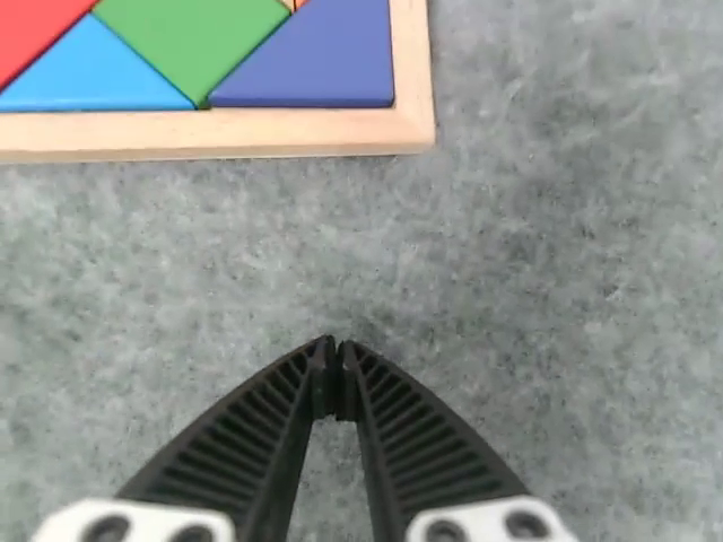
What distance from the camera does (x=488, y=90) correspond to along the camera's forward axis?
15.3 cm

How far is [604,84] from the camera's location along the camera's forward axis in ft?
0.515

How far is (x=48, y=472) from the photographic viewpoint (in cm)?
13.2

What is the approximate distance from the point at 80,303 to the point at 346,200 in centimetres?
7.6

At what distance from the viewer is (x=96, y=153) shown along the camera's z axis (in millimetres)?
133

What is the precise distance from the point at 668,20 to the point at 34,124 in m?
0.187

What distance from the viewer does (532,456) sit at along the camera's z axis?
143 mm

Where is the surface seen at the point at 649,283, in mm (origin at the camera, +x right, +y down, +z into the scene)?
(87, 5, 153)

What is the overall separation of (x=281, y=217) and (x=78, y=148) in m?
0.054

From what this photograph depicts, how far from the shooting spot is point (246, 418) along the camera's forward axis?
0.327ft

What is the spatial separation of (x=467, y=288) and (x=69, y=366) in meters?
0.109

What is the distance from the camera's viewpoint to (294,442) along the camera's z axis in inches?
3.90

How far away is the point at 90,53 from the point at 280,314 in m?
0.084

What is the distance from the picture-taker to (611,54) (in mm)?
158

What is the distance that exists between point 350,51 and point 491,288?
77 mm

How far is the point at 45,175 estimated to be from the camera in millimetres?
139

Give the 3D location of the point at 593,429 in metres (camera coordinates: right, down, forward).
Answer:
(0.068, 0.047, 0.147)

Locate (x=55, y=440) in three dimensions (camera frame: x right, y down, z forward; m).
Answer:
(-0.078, 0.045, 0.133)
